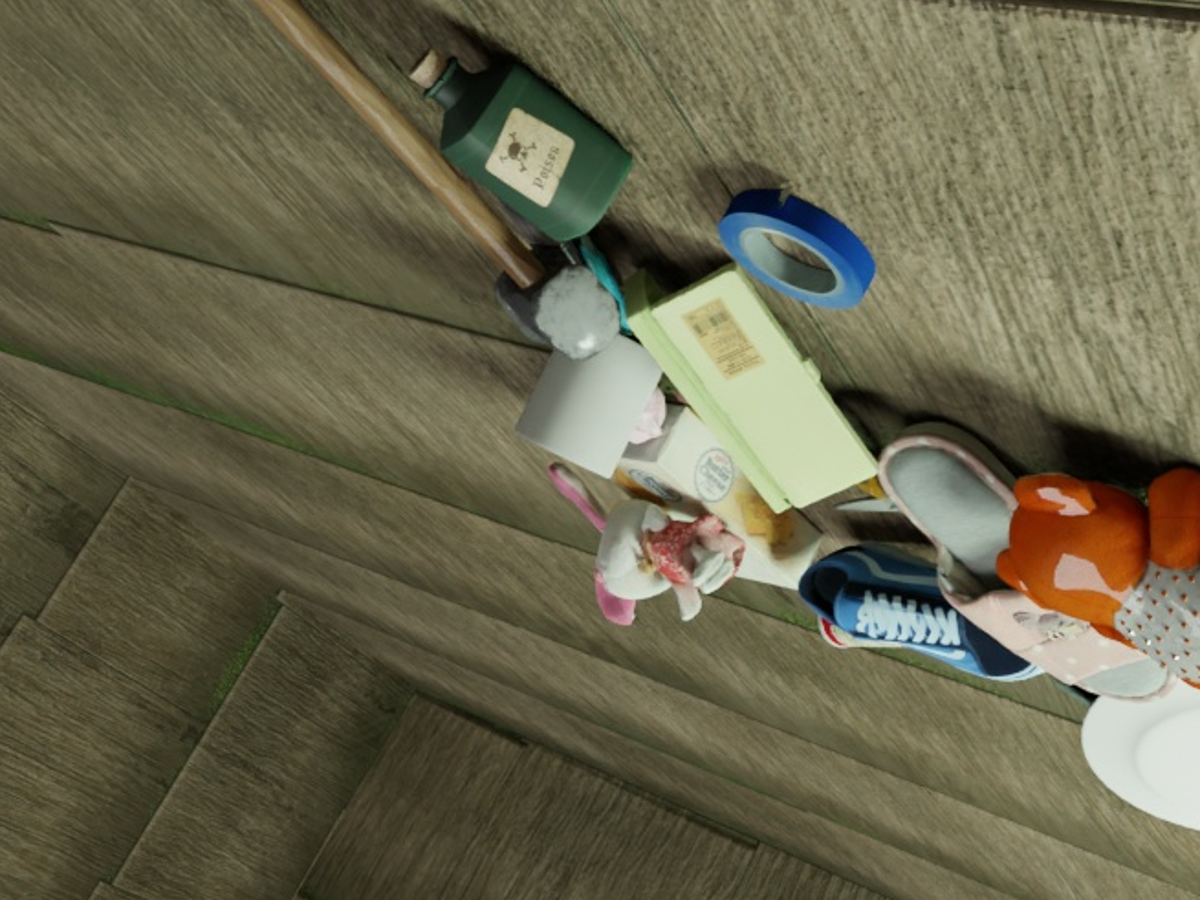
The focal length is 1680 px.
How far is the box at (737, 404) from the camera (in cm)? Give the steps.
Edge pixels: (641, 271), (816, 503)
True span ≈ 19.4 cm
Span in pixels = √((816 − 641)² + (503 − 271)²) = 291 px
Depth = focal length × true span ÷ span in pixels = 1680 × 19.4 ÷ 291 = 112.0 cm
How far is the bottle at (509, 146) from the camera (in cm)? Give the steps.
Edge pixels: (422, 58), (609, 210)
True span ≈ 13.9 cm
Span in pixels = √((609 − 422)² + (210 − 58)²) = 241 px
Depth = focal length × true span ÷ span in pixels = 1680 × 13.9 ÷ 241 = 96.9 cm
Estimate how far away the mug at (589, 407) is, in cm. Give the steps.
Edge pixels: (624, 336), (564, 461)
True span ≈ 10.3 cm
Span in pixels = √((624 − 564)² + (461 − 336)²) = 139 px
Depth = focal length × true span ÷ span in pixels = 1680 × 10.3 ÷ 139 = 124.5 cm
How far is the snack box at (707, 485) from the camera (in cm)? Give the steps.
Edge pixels: (636, 443), (795, 587)
True span ≈ 18.0 cm
Span in pixels = √((795 − 636)² + (587 − 443)²) = 215 px
Depth = focal length × true span ÷ span in pixels = 1680 × 18.0 ÷ 215 = 140.7 cm
